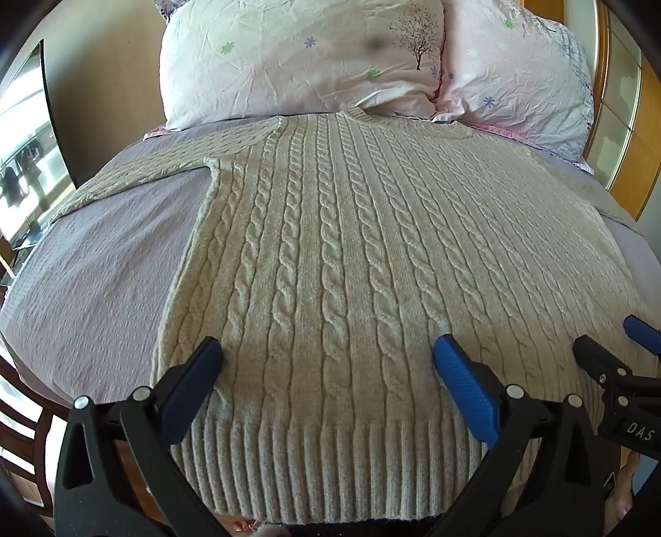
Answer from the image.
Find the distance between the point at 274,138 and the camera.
10.9 in.
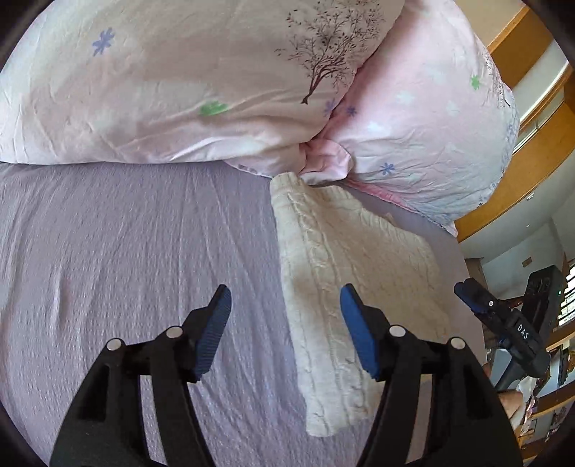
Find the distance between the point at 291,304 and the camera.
6.0 in.
